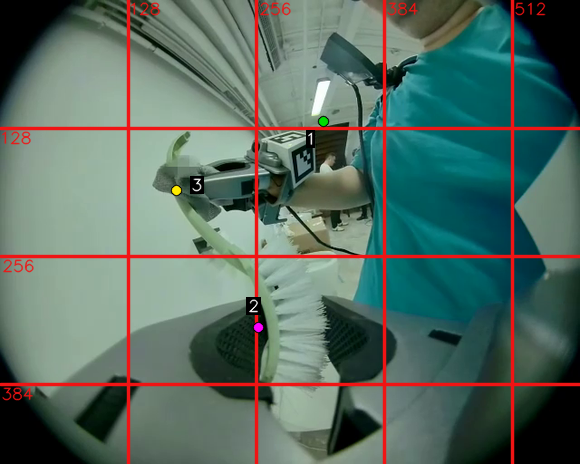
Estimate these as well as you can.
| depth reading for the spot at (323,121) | 328.6 centimeters |
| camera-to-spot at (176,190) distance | 11.6 centimeters |
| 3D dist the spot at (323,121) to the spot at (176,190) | 455.5 centimeters |
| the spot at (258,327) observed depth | 8.2 centimeters |
